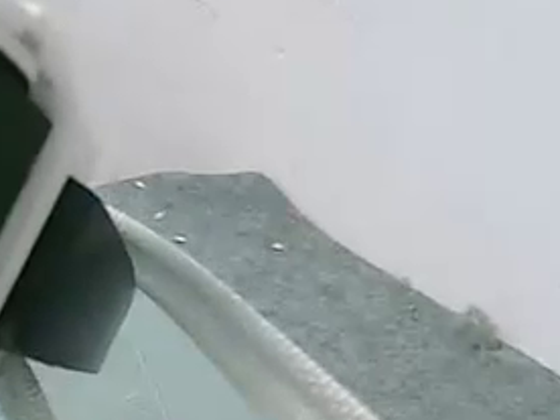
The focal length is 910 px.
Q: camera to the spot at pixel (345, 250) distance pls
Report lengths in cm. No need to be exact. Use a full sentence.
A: The z-distance from the camera to the spot at pixel (345, 250) is 63 centimetres.
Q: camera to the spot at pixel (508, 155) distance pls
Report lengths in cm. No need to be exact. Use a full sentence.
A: The z-distance from the camera to the spot at pixel (508, 155) is 57 centimetres.
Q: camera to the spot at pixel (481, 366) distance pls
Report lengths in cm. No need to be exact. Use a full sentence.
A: The z-distance from the camera to the spot at pixel (481, 366) is 52 centimetres.
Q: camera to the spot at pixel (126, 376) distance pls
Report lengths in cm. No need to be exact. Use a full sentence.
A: The z-distance from the camera to the spot at pixel (126, 376) is 46 centimetres.
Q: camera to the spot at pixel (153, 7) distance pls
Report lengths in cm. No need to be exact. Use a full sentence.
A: The z-distance from the camera to the spot at pixel (153, 7) is 81 centimetres.
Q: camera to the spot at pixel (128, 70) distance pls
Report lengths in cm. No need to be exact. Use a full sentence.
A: The z-distance from the camera to the spot at pixel (128, 70) is 87 centimetres.
